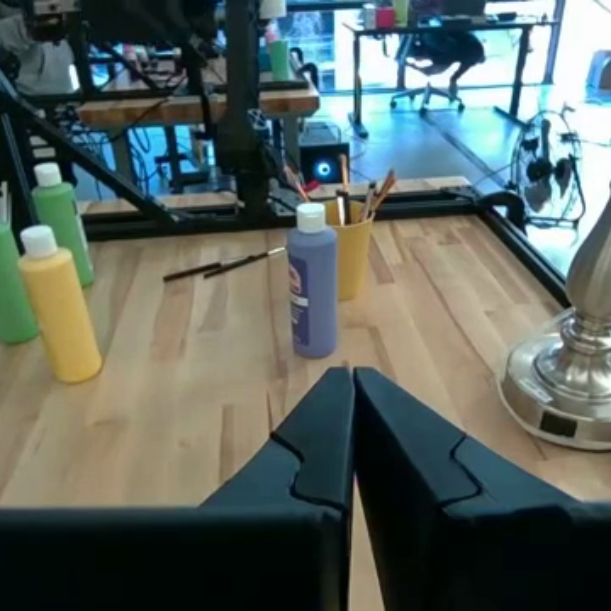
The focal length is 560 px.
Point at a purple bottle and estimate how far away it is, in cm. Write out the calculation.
Location: (314, 240)
Opposite edges: (291, 280), (336, 280)
Span in pixels = 336 - 291 = 45 px
Actual span ≈ 4.6 cm
Depth = focal length × actual span / span in pixels = 560 × 4.6 / 45 = 57.2 cm
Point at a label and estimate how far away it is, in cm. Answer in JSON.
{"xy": [299, 269], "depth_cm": 54.3}
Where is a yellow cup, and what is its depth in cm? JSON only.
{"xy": [355, 235], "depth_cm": 64.1}
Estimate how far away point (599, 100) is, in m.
4.188
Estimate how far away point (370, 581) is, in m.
0.375
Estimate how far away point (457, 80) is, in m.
4.271
